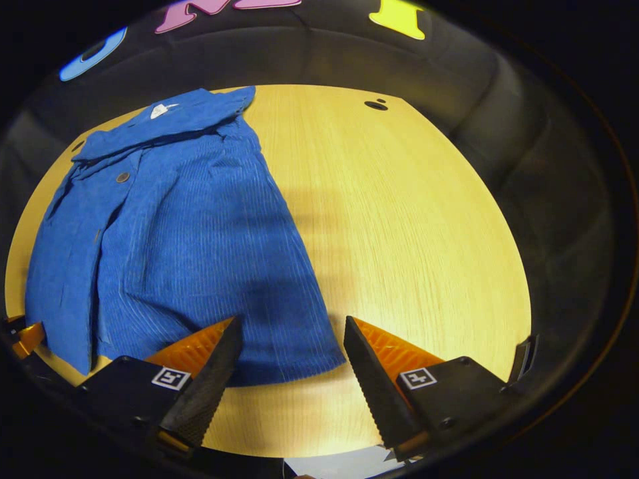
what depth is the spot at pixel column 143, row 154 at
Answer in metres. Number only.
0.206

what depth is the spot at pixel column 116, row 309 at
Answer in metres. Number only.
0.101

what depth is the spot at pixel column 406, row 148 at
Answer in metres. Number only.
0.289

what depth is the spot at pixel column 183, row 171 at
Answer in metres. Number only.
0.189

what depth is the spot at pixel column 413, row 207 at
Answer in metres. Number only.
0.218

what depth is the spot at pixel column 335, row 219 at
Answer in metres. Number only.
0.195

